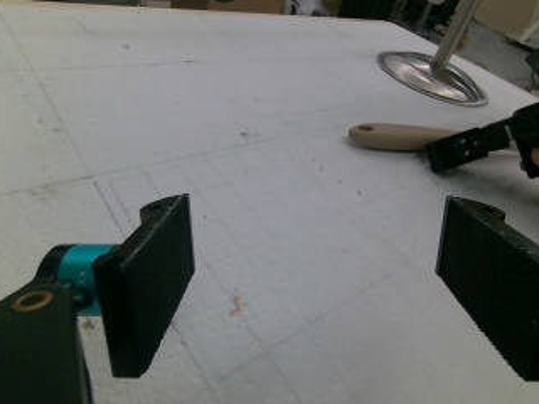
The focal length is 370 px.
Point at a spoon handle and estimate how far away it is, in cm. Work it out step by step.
Pixel: (391, 137)
Edge pixels: (402, 152), (404, 125)
Size in the image = √((404 − 402)² + (152 − 125)²) = 27 px
Actual size ≈ 2.2 cm
Depth = focal length × actual size / size in the image = 370 × 2.2 / 27 = 30.1 cm
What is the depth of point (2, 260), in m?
0.148
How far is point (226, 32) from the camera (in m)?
0.432
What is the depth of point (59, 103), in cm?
24.0
